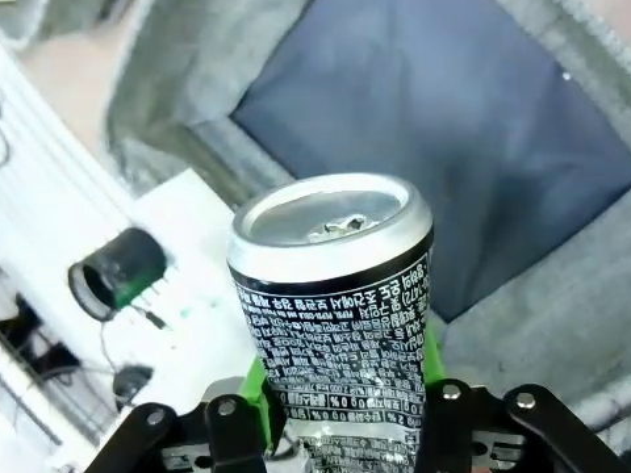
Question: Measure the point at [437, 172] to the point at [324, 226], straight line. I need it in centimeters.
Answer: 17.6 cm

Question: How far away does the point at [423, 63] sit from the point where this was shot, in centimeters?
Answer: 25.2 cm

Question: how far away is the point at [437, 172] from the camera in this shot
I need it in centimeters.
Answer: 27.6 cm

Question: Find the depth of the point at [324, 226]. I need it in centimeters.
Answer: 11.9 cm

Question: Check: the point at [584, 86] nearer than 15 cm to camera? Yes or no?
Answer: No

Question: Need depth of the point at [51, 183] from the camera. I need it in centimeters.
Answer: 60.7 cm

